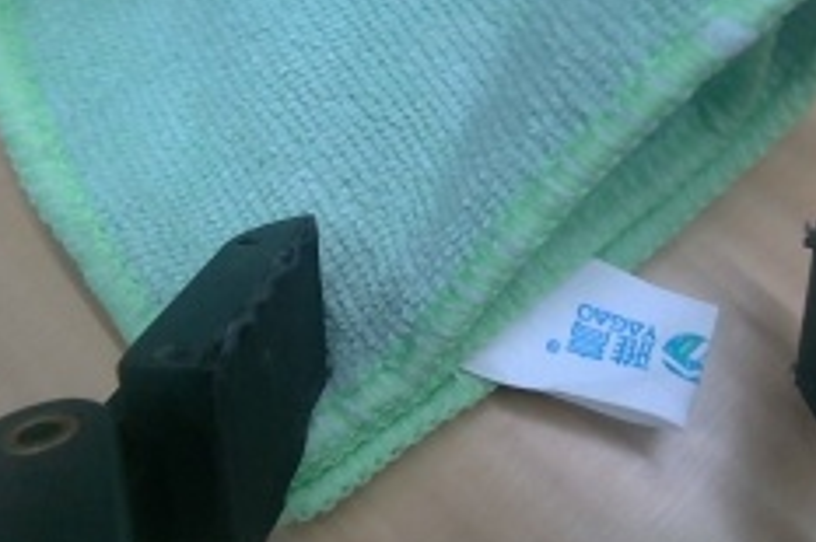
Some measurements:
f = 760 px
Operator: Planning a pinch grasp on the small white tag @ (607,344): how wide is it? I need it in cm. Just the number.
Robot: 2.7
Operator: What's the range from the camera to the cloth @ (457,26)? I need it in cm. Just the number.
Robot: 11.1
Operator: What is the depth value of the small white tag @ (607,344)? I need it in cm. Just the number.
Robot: 11.4
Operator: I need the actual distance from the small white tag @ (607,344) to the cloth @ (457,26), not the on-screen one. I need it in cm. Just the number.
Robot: 5.2
